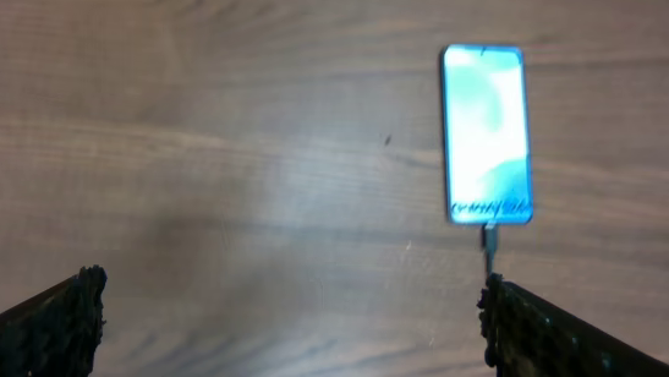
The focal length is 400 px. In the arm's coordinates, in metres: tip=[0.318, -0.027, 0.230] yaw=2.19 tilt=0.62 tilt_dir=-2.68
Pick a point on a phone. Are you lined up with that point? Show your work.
Phone: at (484, 91)
Going straight down, the gripper lands at: (266, 243)
Error right in the picture ≈ 0.192 m
Error up in the picture ≈ 0.135 m
Picture right, in the arm's axes = (cos(yaw), sin(yaw)) = (cos(2.19), sin(2.19)) = (-0.580, 0.814)
Picture up, in the arm's axes = (-sin(yaw), cos(yaw)) = (-0.814, -0.580)
Move = error right · picture right + error up · picture up = 0.192 · (-0.580, 0.814) + 0.135 · (-0.814, -0.580) = (-0.221, 0.078) m
Target = tip + move = (0.318, -0.027) + (-0.221, 0.078) = (0.097, 0.051) m
Length of the move = √((-0.221)² + 0.078²) = 0.234 m
Lined up (within 0.02 m)? 0.234 ≥ 0.02, so no
